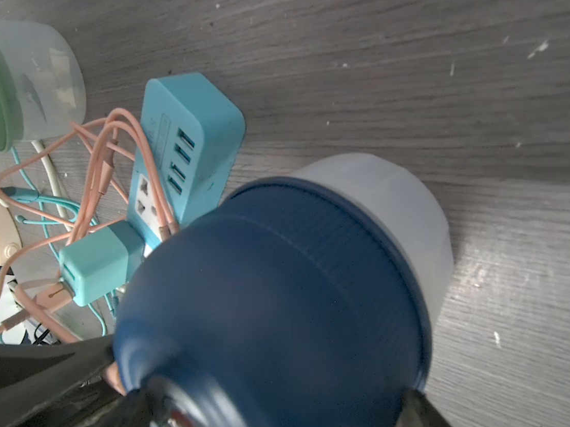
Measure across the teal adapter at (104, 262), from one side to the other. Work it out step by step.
True span ≈ 3.7 cm
Edges: (89, 234), (117, 286)
Span in the image = sqrt((117 - 89)^2 + (286 - 234)^2) = 59 px
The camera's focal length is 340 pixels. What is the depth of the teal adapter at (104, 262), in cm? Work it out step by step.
Distance from the camera = focal length * true span / span in the image = 340 * 3.7 / 59 = 21.3 cm
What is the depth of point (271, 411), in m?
0.079
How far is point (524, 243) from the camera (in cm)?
13.3
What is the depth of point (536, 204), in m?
0.127
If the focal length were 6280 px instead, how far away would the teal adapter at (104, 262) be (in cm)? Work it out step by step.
Distance from the camera = focal length * true span / span in the image = 6280 * 3.7 / 59 = 393.8 cm
